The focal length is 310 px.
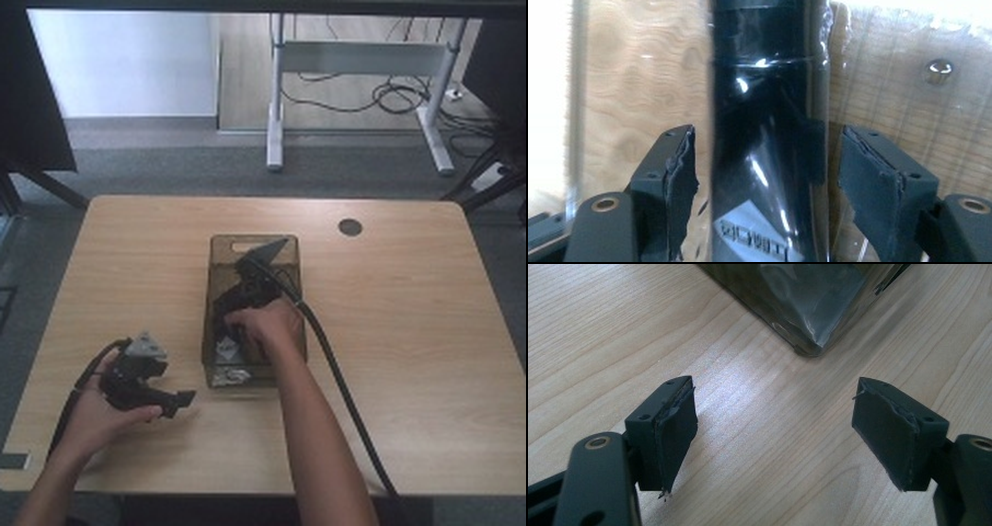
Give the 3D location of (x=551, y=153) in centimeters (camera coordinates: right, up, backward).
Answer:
(-14.3, -1.5, -20.0)

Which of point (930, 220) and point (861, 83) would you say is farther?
point (861, 83)

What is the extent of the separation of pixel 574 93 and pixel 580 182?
0.06 meters

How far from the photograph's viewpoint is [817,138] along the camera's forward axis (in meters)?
0.08

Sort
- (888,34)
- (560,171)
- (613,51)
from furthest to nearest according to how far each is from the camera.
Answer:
(560,171) → (613,51) → (888,34)

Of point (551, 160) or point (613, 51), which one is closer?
point (613, 51)

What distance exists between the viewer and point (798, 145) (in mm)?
80

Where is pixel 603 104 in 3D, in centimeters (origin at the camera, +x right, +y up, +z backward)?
(-9.1, 1.5, -17.1)

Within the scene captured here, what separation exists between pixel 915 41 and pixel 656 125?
121 mm

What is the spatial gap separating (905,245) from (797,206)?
2.7cm

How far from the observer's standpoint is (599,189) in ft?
0.61

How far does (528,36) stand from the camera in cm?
18.8

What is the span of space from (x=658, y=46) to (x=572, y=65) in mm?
68

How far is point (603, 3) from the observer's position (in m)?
0.16

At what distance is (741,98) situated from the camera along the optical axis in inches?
3.05

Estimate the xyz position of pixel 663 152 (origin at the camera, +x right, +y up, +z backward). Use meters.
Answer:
(-0.027, -0.006, -0.083)

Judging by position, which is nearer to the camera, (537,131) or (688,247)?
(688,247)

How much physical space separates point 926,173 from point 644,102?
0.438ft

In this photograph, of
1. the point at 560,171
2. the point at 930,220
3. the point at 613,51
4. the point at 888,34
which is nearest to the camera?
the point at 930,220

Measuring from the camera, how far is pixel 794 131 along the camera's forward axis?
7.8cm

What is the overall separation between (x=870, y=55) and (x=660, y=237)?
92 millimetres

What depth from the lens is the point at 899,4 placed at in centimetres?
10.6

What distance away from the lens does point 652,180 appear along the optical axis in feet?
0.23
